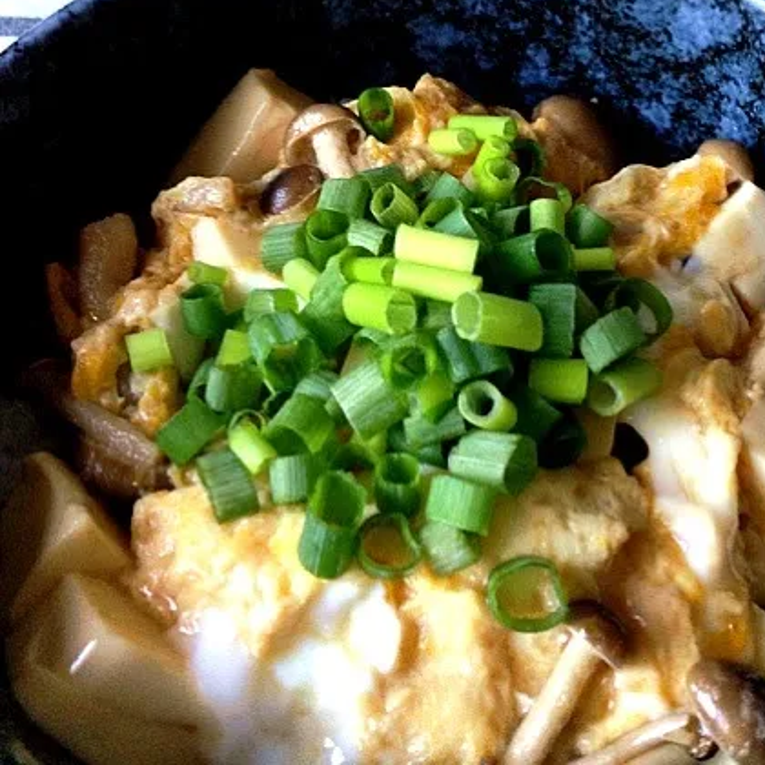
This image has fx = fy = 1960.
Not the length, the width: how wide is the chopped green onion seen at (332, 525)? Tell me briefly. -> Approximately 0.8 centimeters.
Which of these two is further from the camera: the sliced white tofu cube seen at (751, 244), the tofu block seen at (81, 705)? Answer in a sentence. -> The sliced white tofu cube is more distant.
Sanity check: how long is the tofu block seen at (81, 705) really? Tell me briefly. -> About 3.5 centimeters, I think.
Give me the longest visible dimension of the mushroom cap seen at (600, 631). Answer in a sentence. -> It's 1.2 centimeters long.
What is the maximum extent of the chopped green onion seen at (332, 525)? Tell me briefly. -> around 1.7 centimeters
